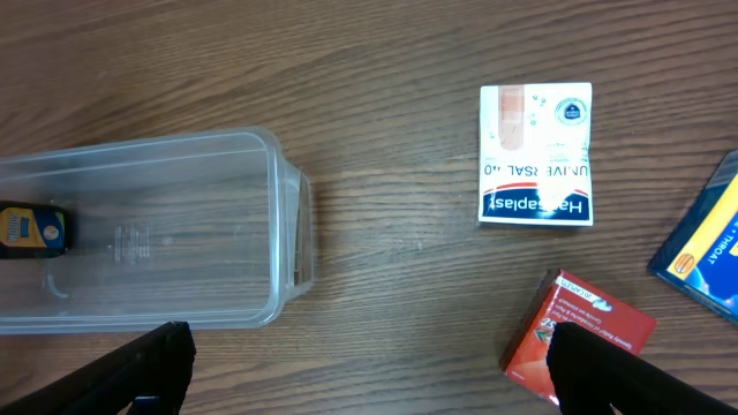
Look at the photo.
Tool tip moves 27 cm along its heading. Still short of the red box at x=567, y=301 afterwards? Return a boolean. false
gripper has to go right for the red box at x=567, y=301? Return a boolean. true
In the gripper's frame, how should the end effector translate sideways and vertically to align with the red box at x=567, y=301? right by 14.2 cm, then down by 9.9 cm
